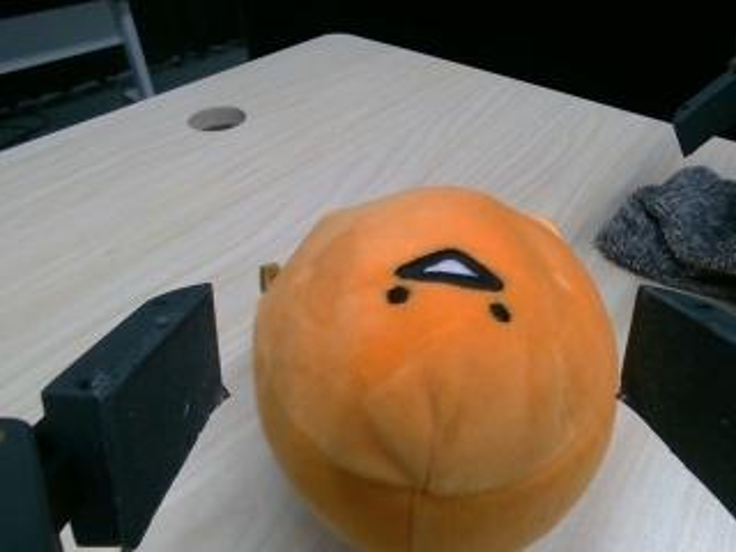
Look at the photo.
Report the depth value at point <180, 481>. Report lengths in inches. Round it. About 8 inches
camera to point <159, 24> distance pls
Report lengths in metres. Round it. About 2.03 metres
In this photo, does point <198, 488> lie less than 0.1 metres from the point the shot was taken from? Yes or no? No
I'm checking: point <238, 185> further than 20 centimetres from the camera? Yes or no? Yes
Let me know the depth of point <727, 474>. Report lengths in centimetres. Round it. About 7 centimetres
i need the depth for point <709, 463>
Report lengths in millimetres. About 78 millimetres
